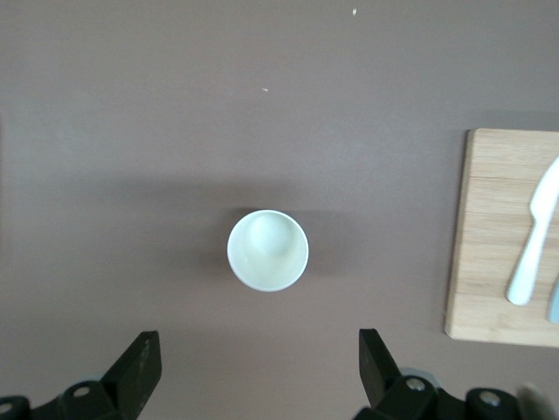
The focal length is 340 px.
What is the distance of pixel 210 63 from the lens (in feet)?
1.24

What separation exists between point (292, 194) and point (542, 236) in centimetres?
27.7

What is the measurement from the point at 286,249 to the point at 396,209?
13.4 centimetres

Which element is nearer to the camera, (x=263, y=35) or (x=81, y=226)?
(x=263, y=35)

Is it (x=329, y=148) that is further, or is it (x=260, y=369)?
(x=260, y=369)

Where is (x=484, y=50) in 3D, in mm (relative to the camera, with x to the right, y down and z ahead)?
(220, -174, 363)

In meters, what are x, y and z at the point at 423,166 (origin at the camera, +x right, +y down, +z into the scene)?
(0.159, -0.050, 0.379)

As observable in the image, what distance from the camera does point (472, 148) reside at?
361mm

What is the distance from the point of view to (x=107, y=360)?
42.2cm

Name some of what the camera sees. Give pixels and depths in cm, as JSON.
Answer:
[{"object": "wooden cutting board", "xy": [501, 236], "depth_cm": 36.9}, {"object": "white knife", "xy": [534, 233], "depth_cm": 36.5}]

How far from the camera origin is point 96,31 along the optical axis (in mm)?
378

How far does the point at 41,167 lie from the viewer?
39.8cm

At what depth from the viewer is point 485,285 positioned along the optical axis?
0.38 meters

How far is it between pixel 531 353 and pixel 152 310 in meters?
0.46

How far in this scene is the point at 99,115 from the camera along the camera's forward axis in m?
0.39

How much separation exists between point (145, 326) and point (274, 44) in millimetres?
366

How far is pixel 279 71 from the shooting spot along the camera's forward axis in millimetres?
374
